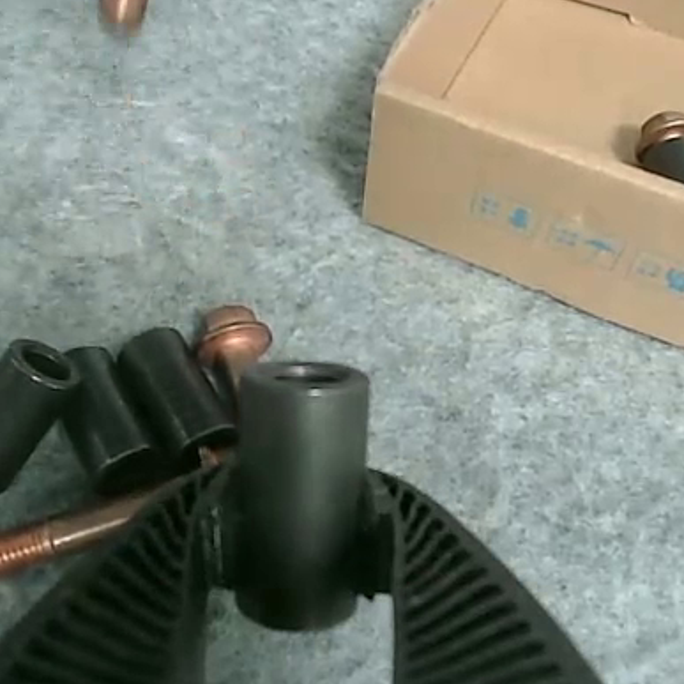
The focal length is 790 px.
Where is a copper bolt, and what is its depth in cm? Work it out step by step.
Location: (232, 343)
Opposite edges: (209, 366), (252, 312)
Apparent size = sqrt((252 - 209)**2 + (366 - 312)**2) = 69 px
Real size ~ 1.8 cm
Depth = focal length * real size / apparent size = 790 * 1.8 / 69 = 20.6 cm
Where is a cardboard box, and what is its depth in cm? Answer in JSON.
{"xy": [578, 23], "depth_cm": 30.7}
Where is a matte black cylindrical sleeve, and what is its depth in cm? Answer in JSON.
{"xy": [29, 387], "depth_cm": 17.2}
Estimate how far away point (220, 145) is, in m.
0.258
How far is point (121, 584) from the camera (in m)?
0.094
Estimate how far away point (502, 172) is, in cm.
20.3
